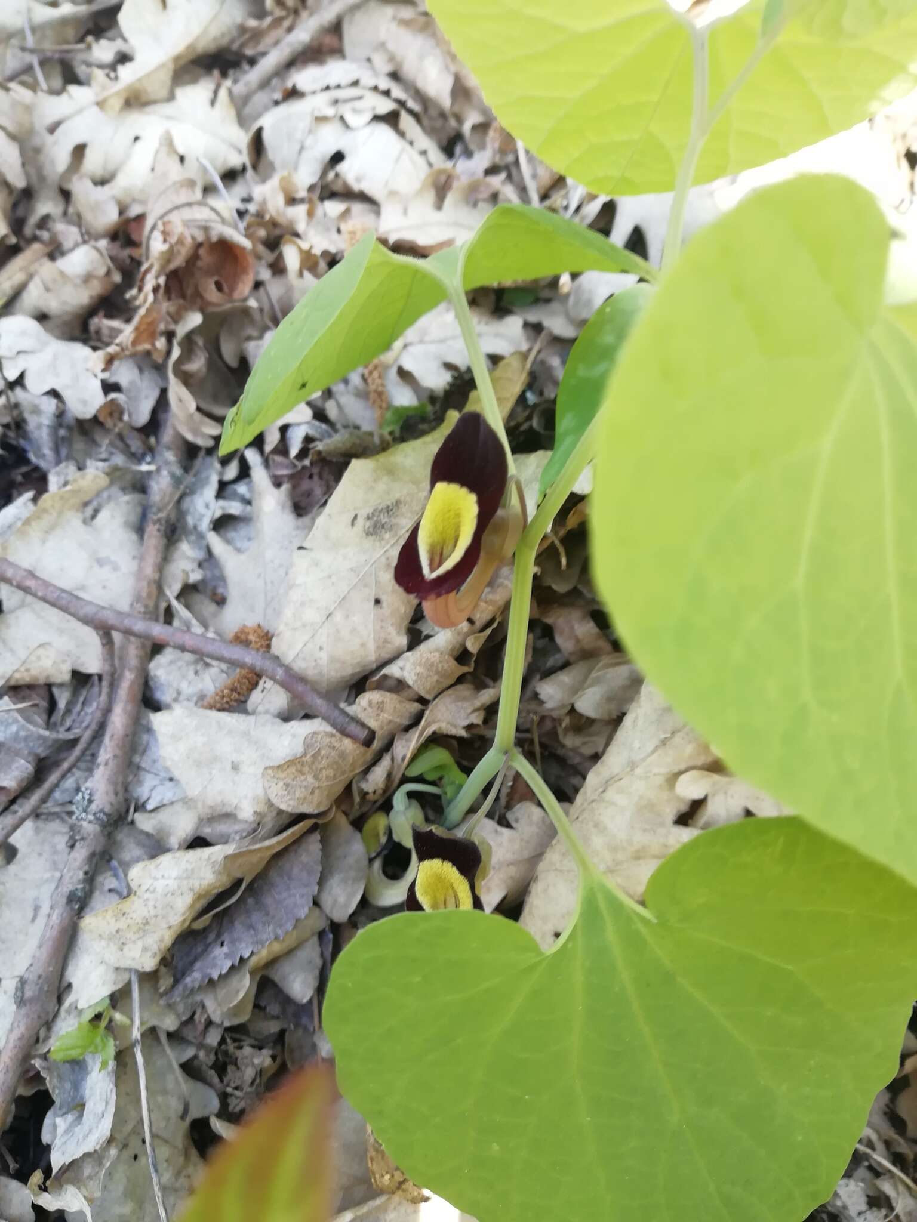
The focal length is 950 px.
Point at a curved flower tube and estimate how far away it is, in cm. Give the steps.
Pixel: (461, 524)
Endpoints: (437, 625), (483, 417)
Size in the image = sqrt((483 - 437)**2 + (625 - 417)**2) = 213 px
True size ~ 4.0 cm
Distance from the camera = focal length * true size / size in the image = 950 * 4.0 / 213 = 17.8 cm
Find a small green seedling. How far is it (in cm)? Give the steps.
Pixel: (91, 1035)
Endpoints: (52, 1060), (120, 1013)
Size in the image = sqrt((120 - 52)**2 + (1060 - 1013)**2) = 83 px
True size ~ 1.8 cm
Distance from the camera = focal length * true size / size in the image = 950 * 1.8 / 83 = 20.6 cm
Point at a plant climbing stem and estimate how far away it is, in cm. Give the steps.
Pixel: (522, 626)
Endpoints: (460, 820), (596, 420)
Size in the image = sqrt((596 - 460)**2 + (820 - 420)**2) = 422 px
True size ~ 8.4 cm
Distance from the camera = focal length * true size / size in the image = 950 * 8.4 / 422 = 18.9 cm
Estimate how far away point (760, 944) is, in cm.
16.2
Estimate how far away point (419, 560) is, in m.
0.188
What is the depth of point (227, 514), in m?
0.290
